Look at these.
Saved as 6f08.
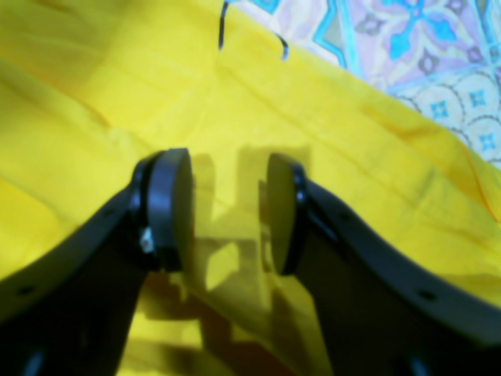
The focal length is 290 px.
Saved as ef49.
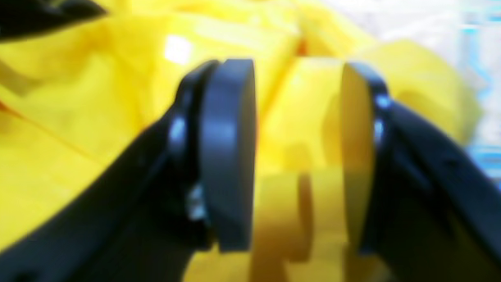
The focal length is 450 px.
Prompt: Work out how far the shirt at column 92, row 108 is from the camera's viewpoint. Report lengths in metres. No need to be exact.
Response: 0.25

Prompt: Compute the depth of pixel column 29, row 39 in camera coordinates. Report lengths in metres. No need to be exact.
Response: 0.25

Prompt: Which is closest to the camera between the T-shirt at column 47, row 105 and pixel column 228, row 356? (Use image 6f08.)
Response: T-shirt at column 47, row 105

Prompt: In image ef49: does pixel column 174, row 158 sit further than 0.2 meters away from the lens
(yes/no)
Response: No

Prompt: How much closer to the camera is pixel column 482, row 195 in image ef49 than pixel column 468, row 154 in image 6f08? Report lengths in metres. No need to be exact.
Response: 0.11

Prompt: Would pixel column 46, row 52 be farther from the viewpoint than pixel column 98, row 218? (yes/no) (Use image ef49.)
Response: Yes

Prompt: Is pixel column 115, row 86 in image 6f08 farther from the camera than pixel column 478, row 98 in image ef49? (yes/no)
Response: No

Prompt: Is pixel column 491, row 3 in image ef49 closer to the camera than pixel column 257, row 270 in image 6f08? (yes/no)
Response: No

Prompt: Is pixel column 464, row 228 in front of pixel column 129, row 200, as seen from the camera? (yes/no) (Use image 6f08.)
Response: No

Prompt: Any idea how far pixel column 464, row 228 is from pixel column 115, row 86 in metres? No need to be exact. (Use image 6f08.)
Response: 0.22

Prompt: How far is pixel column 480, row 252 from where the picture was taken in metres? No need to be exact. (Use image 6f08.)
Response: 0.18

